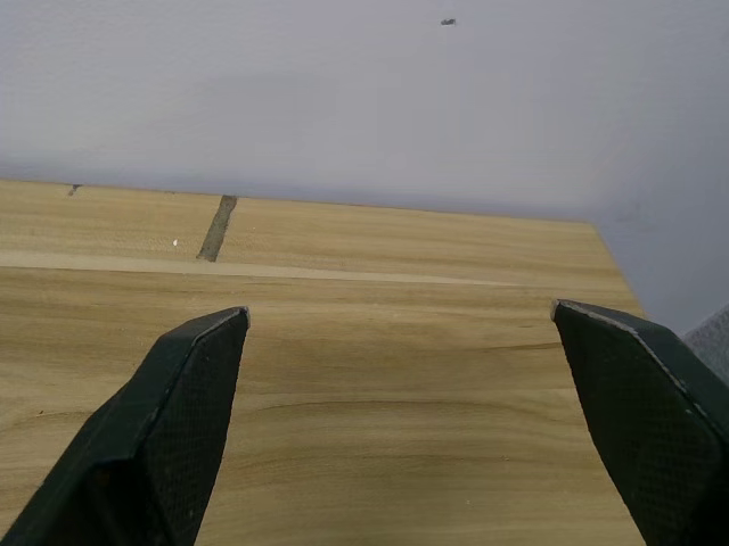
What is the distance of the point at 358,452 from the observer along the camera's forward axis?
0.561 ft

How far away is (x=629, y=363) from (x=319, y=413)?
128mm

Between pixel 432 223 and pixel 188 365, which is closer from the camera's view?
pixel 188 365

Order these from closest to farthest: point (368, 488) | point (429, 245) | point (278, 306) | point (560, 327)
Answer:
1. point (560, 327)
2. point (368, 488)
3. point (278, 306)
4. point (429, 245)

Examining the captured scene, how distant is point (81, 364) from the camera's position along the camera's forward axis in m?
0.165

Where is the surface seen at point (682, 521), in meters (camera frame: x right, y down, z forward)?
(0.045, 0.035, 0.063)

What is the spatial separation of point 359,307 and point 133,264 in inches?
4.13

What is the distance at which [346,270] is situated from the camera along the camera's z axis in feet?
0.746

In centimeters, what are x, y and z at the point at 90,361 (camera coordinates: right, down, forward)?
(-10.5, 3.3, 16.6)

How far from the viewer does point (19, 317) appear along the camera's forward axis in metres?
0.172

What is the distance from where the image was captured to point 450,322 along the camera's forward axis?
22.3 cm

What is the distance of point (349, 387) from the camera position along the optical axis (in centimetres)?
18.7

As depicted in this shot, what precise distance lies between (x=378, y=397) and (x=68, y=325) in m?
0.128

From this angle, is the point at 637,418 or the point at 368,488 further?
the point at 368,488

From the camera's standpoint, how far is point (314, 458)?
0.543 feet

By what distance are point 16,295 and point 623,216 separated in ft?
1.330

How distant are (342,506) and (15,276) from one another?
0.163 metres

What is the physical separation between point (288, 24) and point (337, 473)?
0.207m

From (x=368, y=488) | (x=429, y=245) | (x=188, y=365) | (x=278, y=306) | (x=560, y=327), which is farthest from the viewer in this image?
(x=429, y=245)

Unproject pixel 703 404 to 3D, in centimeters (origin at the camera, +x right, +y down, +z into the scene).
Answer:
(4.6, 1.8, 6.0)

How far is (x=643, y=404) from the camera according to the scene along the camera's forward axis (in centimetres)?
7.0

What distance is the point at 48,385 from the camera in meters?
0.158

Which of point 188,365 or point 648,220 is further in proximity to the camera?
point 648,220
